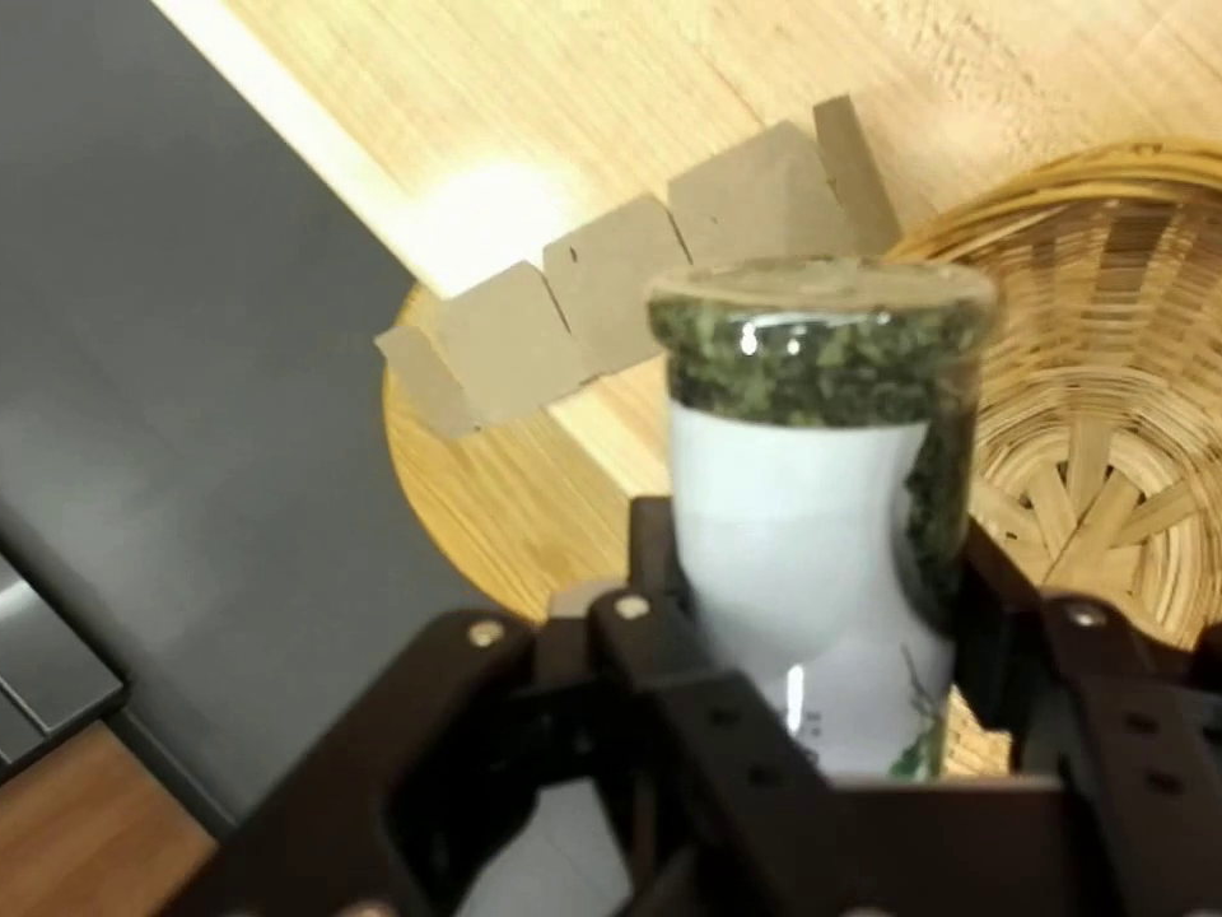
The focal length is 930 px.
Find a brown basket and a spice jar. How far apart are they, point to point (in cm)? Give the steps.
Brown basket: at (1212, 485), depth ~ 23.9 cm
Spice jar: at (821, 345), depth ~ 11.9 cm
Difference in the image plane ~ 12.6 cm
Depth difference = 23.9 - 11.9 = 12.0 cm
Distance = sqrt(difference in the image plane**2 + depth difference**2) = sqrt(12.6**2 + 12.0**2) = 17.4 cm
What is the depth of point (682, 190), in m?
0.267
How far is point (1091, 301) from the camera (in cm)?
21.8
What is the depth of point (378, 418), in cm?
156.4
